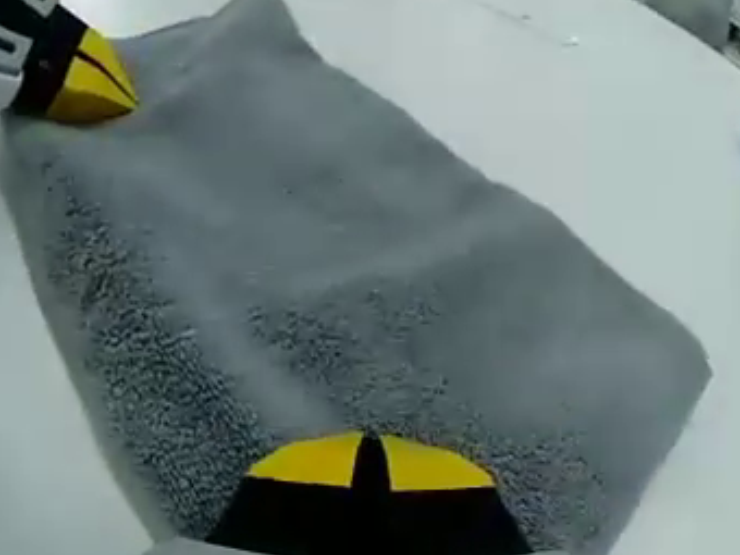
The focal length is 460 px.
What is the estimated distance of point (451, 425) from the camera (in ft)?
0.414

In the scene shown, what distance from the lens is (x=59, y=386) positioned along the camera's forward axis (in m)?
0.119

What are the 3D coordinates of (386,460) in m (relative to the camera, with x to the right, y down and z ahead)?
(0.004, 0.041, 0.098)

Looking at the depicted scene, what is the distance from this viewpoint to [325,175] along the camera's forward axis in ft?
0.627

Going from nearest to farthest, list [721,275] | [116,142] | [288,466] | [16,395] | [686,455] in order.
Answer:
[288,466] → [16,395] → [686,455] → [116,142] → [721,275]

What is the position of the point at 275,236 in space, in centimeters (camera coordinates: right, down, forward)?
(-3.5, -1.5, 16.5)

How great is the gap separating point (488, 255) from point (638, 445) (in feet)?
0.298

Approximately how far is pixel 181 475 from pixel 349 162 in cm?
14.4

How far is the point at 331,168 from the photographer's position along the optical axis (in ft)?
0.635

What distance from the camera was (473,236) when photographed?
0.584ft

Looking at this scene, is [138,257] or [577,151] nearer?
[138,257]

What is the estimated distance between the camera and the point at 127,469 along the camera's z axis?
109mm

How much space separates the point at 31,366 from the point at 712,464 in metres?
0.256

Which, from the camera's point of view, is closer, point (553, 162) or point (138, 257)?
point (138, 257)

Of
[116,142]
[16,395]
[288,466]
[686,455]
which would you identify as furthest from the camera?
[116,142]

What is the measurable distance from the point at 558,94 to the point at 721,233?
0.521 ft

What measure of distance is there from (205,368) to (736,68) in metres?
1.019

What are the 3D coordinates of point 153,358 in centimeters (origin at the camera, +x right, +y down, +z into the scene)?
(-6.3, 2.5, 12.3)

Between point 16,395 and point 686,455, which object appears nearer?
point 16,395

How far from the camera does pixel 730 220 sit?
10.02 inches

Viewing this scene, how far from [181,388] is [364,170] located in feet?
0.398

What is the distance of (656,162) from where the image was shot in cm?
27.7

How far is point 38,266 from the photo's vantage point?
0.451 feet
